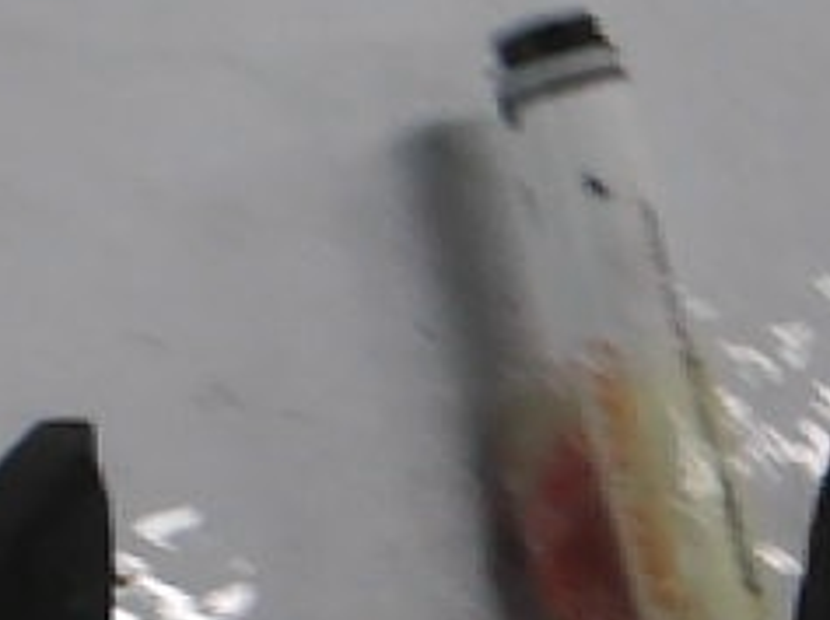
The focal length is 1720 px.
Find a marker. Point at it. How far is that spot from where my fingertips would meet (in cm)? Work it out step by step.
Where the fingertips would meet: pixel (465, 547), depth ≈ 11.6 cm
Marker: pixel (628, 502), depth ≈ 19.4 cm
Forward = object depth - fingertip depth = 19.4 - 11.6 = 7.8 cm
Right of the fingertips ≈ 1.8 cm
Down from the fingertips ≈ 1.7 cm
Total distance = sqrt(forward^2 + right^2 + down^2) = sqrt(7.8^2 + 1.8^2 + 1.7^2) = 8.2 cm
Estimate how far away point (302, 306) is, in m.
0.208
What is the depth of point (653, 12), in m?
0.242
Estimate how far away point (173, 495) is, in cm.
19.6
